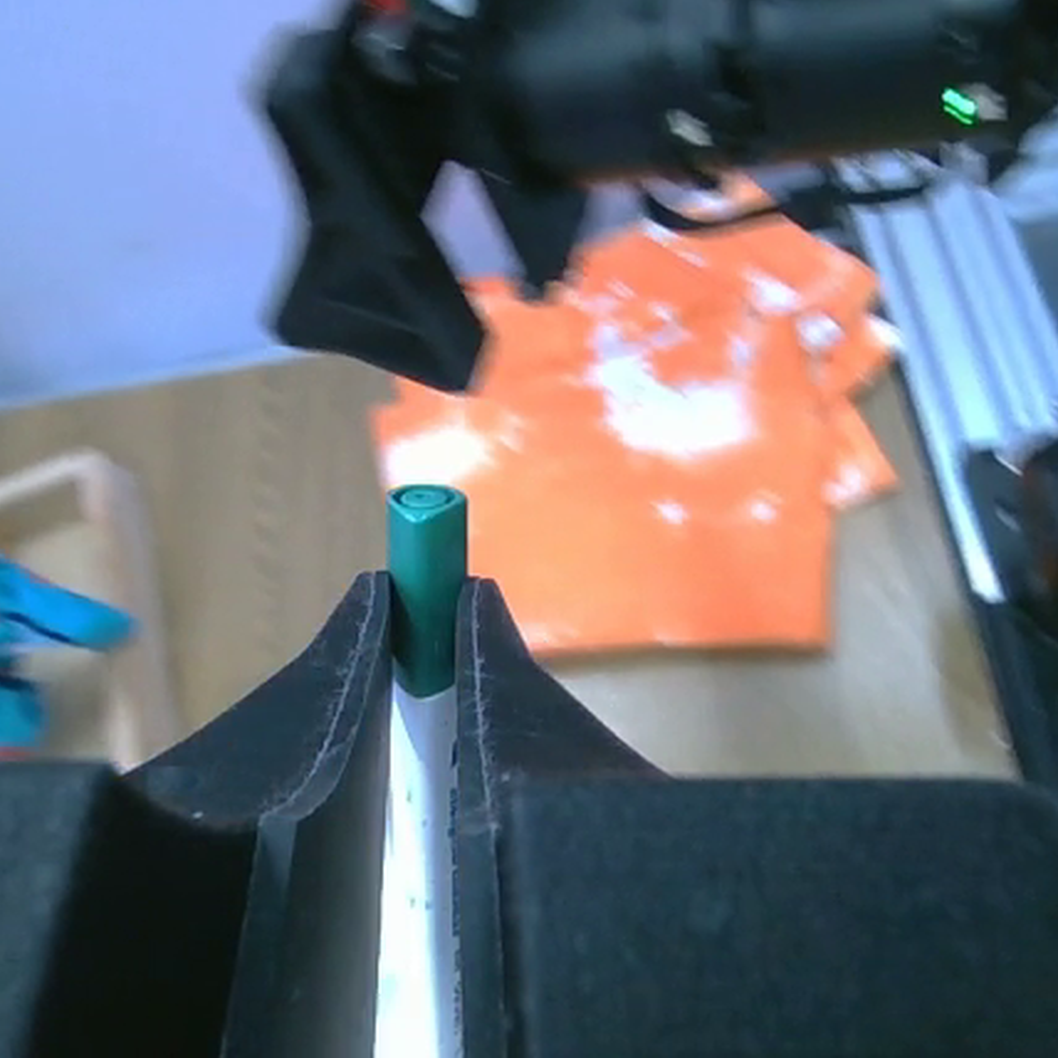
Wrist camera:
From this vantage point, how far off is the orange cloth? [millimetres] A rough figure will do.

roughly 577 millimeters

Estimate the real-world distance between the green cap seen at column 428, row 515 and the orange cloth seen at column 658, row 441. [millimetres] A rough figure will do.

roughly 458 millimeters

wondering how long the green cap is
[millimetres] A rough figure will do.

roughly 31 millimeters

